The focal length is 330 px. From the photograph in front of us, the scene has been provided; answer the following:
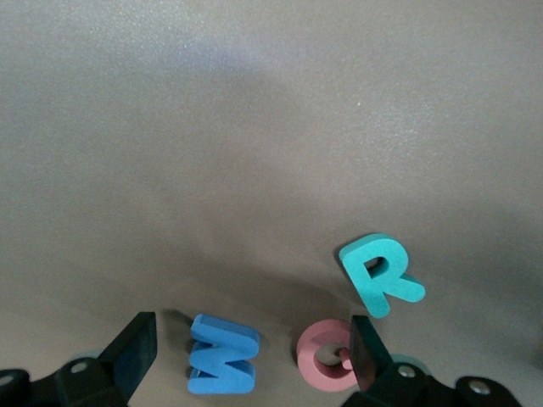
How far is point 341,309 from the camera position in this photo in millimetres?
149

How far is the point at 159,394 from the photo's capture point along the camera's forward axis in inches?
6.42

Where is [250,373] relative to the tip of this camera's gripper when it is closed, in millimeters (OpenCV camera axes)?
(-1, 15, -12)

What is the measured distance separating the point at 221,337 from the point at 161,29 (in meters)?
0.129

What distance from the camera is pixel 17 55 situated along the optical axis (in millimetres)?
128

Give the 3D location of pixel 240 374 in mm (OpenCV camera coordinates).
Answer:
(-15, 77, 150)

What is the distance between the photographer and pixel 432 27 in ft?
0.395

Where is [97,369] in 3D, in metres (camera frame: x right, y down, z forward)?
(-0.056, 0.052, 0.104)

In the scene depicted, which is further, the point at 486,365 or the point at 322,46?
the point at 486,365

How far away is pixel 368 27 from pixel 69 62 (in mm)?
116

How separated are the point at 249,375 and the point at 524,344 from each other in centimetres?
12.7

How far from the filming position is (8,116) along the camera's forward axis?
0.438 ft

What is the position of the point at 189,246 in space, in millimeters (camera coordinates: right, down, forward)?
(-37, 17, 144)

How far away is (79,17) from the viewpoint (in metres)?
0.124

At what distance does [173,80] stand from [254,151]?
0.137 ft

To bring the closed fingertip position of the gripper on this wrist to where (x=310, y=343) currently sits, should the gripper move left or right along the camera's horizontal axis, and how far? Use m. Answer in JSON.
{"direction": "right", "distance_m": 0.027}

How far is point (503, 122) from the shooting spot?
12.7 centimetres

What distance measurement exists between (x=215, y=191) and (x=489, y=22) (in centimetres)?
12.1

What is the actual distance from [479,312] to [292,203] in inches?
3.87

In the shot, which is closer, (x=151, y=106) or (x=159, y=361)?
(x=151, y=106)

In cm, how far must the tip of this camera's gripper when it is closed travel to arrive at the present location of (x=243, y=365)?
1.6

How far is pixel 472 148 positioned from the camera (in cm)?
13.0

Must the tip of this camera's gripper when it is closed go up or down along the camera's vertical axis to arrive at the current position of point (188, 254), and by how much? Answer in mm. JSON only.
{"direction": "up", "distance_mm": 41}

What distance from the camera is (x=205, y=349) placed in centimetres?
14.8

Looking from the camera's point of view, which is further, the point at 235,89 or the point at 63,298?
the point at 63,298
